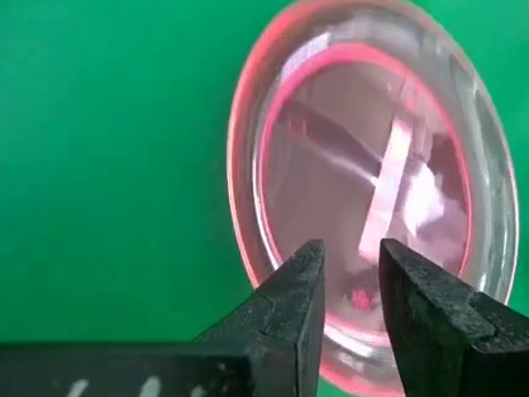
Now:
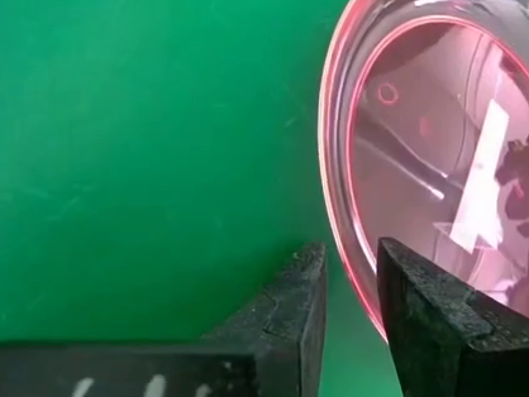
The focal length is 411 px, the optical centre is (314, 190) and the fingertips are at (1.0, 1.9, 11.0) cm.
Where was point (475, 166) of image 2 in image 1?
[383, 173]
